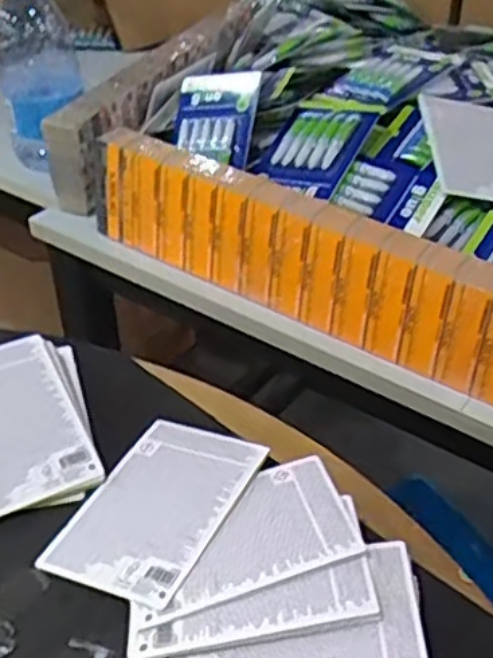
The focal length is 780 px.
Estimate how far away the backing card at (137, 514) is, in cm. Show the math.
Opposite edges: (35, 566), (268, 449)
Actual size ≈ 20.8 cm
Apparent size = √((268 - 35)² + (566 - 449)²) = 261 px
Distance = focal length × actual size / apparent size = 780 × 20.8 / 261 = 62.2 cm
